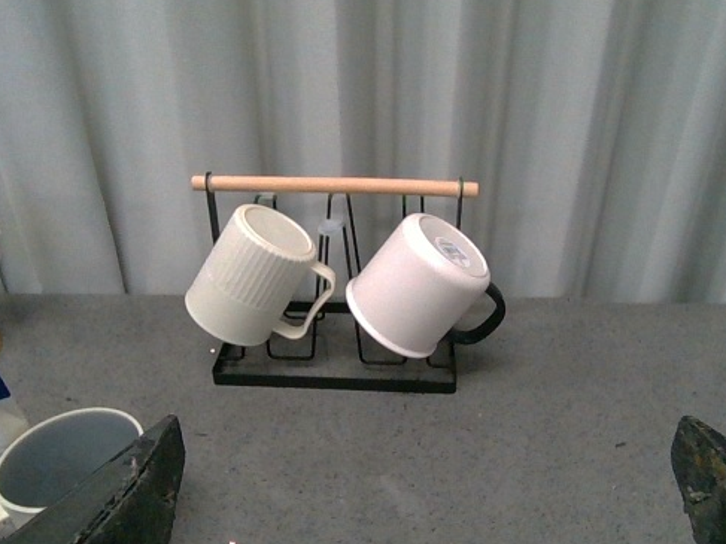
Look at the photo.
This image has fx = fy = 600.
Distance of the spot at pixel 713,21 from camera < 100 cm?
Yes.
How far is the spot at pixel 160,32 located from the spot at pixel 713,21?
Roughly 51.2 cm.
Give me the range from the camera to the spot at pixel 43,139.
Roughly 60.0 cm.
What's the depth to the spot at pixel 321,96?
Roughly 59.5 cm.
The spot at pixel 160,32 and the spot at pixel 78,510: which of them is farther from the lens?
The spot at pixel 160,32.
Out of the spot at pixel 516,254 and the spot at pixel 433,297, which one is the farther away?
The spot at pixel 516,254.
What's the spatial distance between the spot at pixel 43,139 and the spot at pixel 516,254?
Roughly 52.3 cm.
